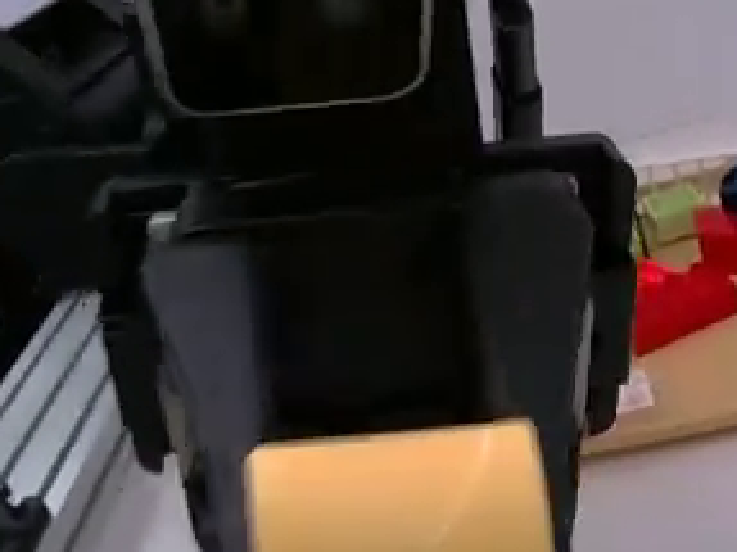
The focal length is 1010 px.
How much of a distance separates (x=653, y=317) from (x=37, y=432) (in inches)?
15.57

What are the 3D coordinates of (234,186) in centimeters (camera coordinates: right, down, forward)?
(-2.5, -1.7, 18.9)

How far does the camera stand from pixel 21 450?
0.643m

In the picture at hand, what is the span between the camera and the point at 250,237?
173 mm

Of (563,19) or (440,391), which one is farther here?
(563,19)

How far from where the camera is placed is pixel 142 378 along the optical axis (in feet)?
0.669

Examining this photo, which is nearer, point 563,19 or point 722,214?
point 722,214

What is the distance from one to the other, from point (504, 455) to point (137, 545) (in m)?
0.487

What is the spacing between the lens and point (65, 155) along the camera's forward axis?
0.842 ft

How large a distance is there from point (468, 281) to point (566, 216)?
1.9 centimetres

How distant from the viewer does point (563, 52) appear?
797mm

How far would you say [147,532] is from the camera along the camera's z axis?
22.44 inches

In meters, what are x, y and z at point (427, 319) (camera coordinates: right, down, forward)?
(0.010, 0.008, 0.185)

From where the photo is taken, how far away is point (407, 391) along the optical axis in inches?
7.49

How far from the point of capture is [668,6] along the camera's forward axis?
776 millimetres

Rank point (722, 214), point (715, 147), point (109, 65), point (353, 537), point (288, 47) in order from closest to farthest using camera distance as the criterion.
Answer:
1. point (353, 537)
2. point (288, 47)
3. point (109, 65)
4. point (722, 214)
5. point (715, 147)

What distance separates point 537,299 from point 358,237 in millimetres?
34

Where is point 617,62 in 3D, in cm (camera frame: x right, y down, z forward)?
(19.1, -16.4, 79.8)

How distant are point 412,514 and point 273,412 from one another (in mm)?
40

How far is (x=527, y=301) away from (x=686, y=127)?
701 mm

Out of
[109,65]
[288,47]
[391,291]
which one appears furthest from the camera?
[109,65]

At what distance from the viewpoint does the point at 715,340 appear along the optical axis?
0.558 m

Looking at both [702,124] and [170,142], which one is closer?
[170,142]
